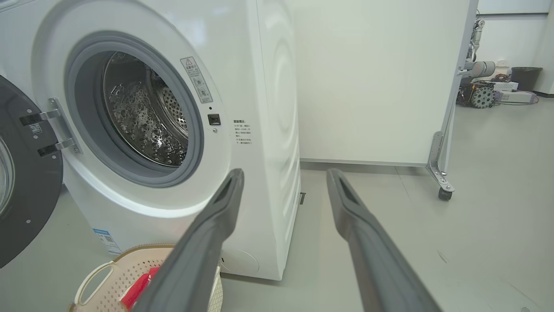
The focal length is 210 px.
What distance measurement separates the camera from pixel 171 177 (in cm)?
49.5

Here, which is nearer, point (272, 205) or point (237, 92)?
point (237, 92)

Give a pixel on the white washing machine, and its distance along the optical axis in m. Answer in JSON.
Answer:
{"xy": [268, 108], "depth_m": 0.410}

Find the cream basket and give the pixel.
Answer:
(108,273)

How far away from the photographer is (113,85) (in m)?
0.51

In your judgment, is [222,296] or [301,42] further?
[301,42]

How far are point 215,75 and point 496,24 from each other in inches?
139.55

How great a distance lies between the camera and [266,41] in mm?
377

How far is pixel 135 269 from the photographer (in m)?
0.57

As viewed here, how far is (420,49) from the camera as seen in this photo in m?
0.76

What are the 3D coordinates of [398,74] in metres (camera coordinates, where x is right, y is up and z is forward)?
(0.486, 0.382, 0.822)

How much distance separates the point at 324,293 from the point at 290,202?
10.90 inches

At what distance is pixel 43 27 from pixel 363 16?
0.91 m

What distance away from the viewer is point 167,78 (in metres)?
0.38

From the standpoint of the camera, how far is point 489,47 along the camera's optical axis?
91.07 inches

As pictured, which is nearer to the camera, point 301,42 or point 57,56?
point 57,56

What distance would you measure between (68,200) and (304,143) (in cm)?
129.6

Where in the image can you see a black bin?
(523, 78)

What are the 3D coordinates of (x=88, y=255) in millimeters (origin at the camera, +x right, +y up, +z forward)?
(-678, -306, 744)

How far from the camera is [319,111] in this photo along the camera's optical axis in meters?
0.96
